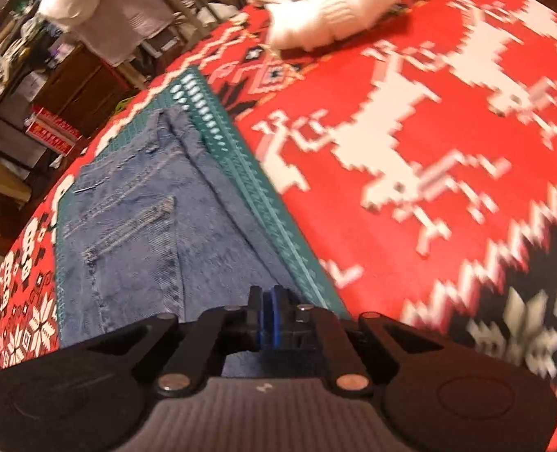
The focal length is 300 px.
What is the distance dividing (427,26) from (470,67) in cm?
6.2

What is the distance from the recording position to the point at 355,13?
0.19m

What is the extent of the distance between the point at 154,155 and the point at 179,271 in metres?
0.11

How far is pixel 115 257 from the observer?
0.743ft

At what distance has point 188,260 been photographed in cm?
19.5

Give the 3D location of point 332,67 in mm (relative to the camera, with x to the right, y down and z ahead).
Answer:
(45, -129, 223)

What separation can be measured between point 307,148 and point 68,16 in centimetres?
85.9

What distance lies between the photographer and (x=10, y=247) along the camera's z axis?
1264mm

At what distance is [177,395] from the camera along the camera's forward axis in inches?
1.95

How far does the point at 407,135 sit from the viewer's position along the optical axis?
17.4 cm

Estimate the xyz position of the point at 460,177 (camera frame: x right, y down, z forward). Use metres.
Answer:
(0.104, -0.027, 0.150)

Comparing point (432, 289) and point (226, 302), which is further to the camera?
point (226, 302)

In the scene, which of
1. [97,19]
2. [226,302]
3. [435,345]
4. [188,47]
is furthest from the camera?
[188,47]

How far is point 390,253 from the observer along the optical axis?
0.16 meters

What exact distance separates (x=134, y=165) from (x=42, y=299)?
247mm

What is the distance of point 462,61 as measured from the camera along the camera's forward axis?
0.17 metres

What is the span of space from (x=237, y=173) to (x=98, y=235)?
0.14 metres

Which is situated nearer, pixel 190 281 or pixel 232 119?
pixel 190 281

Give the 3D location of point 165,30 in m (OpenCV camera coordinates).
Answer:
(-0.640, -1.139, 1.407)

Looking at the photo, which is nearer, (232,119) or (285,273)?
(285,273)

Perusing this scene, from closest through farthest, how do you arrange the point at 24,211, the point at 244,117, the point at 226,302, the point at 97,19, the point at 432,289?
the point at 432,289, the point at 226,302, the point at 244,117, the point at 97,19, the point at 24,211

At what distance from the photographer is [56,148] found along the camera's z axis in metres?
1.64

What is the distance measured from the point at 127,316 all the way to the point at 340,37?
28.3 centimetres
